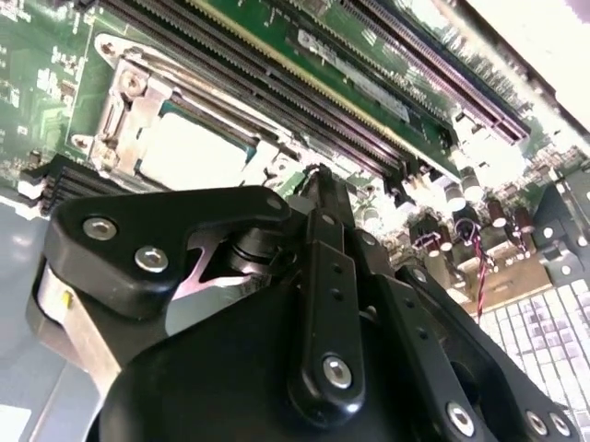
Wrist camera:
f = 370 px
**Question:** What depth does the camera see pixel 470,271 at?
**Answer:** 20 centimetres

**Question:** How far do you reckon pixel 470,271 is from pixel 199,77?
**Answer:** 17 centimetres

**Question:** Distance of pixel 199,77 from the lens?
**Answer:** 14 centimetres

